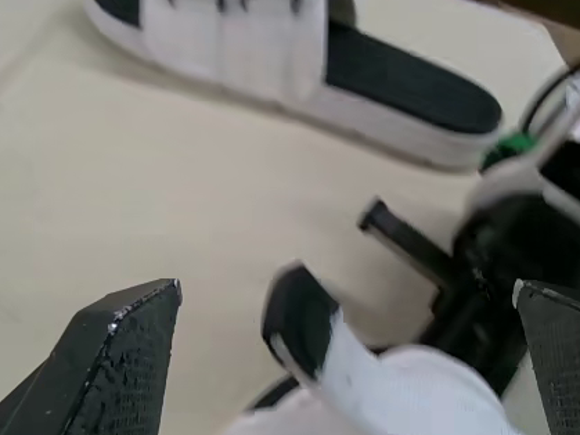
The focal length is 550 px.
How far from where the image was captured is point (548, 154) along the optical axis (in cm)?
16.7

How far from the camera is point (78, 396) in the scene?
0.203 feet

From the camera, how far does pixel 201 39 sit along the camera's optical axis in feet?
0.97

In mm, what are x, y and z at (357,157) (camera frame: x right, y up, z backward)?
(38, 33, -309)

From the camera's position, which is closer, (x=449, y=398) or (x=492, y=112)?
(x=449, y=398)

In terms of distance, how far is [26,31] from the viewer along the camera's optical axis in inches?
12.65

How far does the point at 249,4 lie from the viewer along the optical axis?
0.945ft

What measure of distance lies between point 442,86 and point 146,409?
306mm

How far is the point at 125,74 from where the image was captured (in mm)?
312

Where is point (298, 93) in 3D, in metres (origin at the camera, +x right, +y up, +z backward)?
(0.005, 0.068, -0.308)

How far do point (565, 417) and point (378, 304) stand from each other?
0.15 metres

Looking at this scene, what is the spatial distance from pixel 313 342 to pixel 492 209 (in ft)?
0.40

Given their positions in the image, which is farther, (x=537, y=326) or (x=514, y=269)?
(x=514, y=269)

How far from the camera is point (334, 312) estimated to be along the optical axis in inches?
4.48

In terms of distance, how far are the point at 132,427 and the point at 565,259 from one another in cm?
15.4

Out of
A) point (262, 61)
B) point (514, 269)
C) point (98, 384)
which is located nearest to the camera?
point (98, 384)

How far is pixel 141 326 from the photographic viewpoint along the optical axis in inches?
3.28

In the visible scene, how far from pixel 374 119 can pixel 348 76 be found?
2.9 cm

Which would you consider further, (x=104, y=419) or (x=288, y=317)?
(x=288, y=317)

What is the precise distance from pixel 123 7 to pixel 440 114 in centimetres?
18.9

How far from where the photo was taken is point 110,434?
67 millimetres

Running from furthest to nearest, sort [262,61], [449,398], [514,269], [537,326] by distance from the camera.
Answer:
[262,61]
[514,269]
[449,398]
[537,326]

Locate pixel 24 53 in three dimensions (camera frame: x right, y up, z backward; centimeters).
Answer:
(-14.5, 8.9, -30.5)
